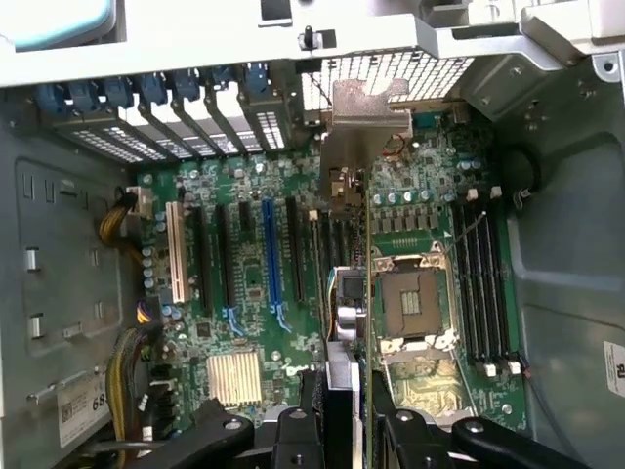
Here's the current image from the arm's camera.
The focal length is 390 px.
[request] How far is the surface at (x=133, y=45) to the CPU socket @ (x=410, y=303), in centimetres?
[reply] about 27.3 cm
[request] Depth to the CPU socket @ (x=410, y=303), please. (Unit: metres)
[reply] about 0.334 m
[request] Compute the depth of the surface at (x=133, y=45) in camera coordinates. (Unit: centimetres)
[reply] about 19.3 cm
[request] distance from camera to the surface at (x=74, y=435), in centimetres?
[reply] about 24.3 cm
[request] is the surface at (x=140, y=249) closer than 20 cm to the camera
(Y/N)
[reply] N
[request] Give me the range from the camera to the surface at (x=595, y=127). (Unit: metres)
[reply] about 0.215 m
